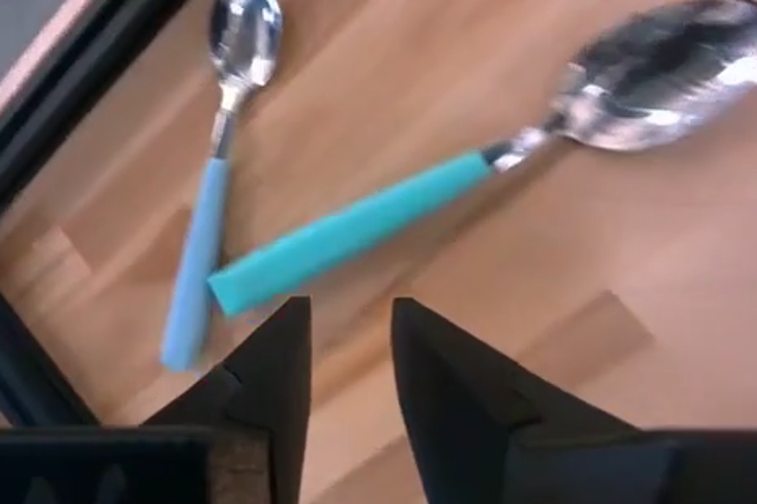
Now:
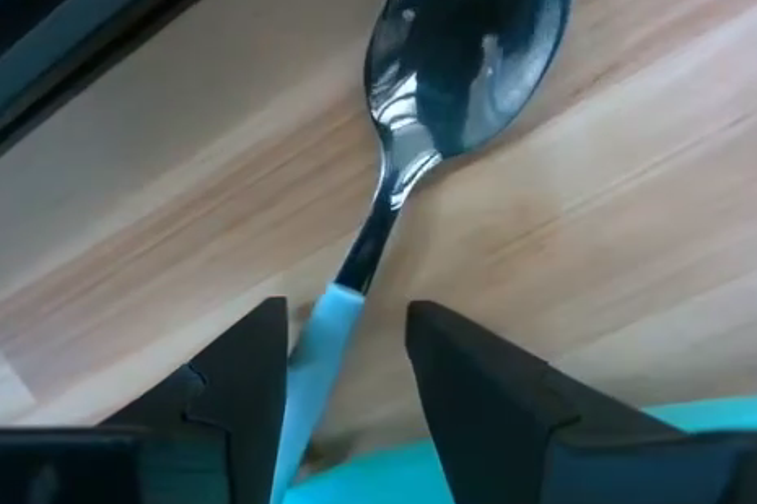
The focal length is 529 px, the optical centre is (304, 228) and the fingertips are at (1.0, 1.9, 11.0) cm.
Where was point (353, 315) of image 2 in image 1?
[222, 171]
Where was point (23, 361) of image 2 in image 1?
[85, 247]
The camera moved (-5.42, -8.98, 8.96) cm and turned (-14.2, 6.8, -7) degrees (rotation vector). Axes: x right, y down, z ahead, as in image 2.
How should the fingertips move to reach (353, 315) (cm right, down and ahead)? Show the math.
In image 1: (222, 171)
Lens distortion: small
Without the rotation = (222, 171) rotated by (14.2, -6.8, 7) degrees = (165, 14)
Parallax in y = 14 - 315 = -301 px
Pixels from centre = 14 - 228 = -214 px
Depth = (focal length × move down - pixels from centre × move ahead) / parallax = (529 × (-8.98) - (-214) × 8.96) / (-301) = (-4750.42 - (-1917.44)) / (-301) = -2832.98 / (-301) = 9.4 cm
Right of the camera = (x - centre x) × depth / focal length = (353 - 304) × 9.4 / 529 = 0.9 cm
Down from the camera = (y - centre y) × depth / focal length = (315 - 228) × 9.4 / 529 = 1.5 cm
From the fingertips = (right, down, depth) - fingertips = (0.9, 1.5, 9.4) - (1.0, 1.9, 11.0) = (-0.1, -0.4, -1.6) cm
Is that point where the fingertips would close? yes
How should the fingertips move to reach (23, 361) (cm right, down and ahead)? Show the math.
In image 1: (85, 247)
Lens distortion: small
Without the rotation = (85, 247) rotated by (14.2, -6.8, 7) degrees = (7, 78)
Parallax in y = 78 - 361 = -283 px
Pixels from centre = 78 - 228 = -150 px
Depth = (focal length × move down - pixels from centre × move ahead) / parallax = (529 × (-8.98) - (-150) × 8.96) / (-283) = (-4750.42 - (-1344)) / (-283) = -3406.42 / (-283) = 12.0 cm
Right of the camera = (x - centre x) × depth / focal length = (23 - 304) × 12.0 / 529 = -6.4 cm
Down from the camera = (y - centre y) × depth / focal length = (361 - 228) × 12.0 / 529 = 3.0 cm
From the fingertips = (right, down, depth) - fingertips = (-6.4, 3.0, 12.0) - (1.0, 1.9, 11.0) = (-7.4, 1.1, 1.0) cm
Is that point where the fingertips would close? no
